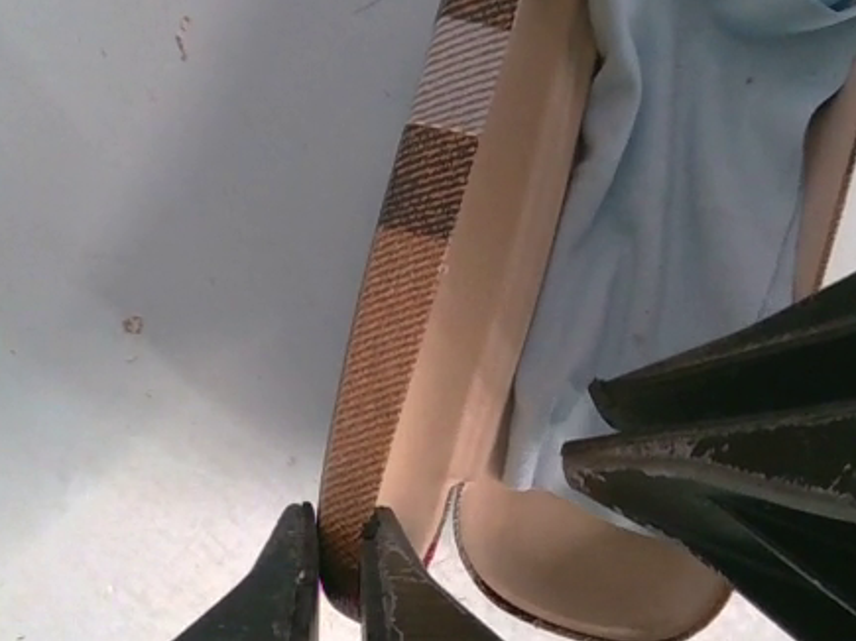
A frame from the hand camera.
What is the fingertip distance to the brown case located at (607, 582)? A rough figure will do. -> 0.07 m
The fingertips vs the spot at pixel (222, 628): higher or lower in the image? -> higher
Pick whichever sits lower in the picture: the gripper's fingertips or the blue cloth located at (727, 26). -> the gripper's fingertips
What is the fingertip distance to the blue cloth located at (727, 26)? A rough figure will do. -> 0.13 m
